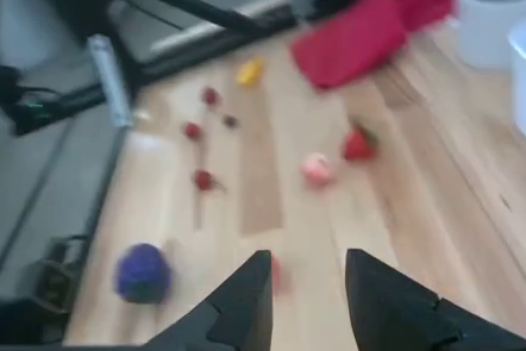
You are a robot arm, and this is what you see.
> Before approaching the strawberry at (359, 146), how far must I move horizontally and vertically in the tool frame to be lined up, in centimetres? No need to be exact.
Right: 7 centimetres / down: 3 centimetres.
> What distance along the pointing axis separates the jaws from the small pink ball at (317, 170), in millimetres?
263 millimetres.
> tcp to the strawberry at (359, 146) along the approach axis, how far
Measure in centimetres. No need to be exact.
28 centimetres.
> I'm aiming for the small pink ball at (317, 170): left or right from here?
Right.
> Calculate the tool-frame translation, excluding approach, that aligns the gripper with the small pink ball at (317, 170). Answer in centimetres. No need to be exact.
Right: 3 centimetres / down: 5 centimetres.
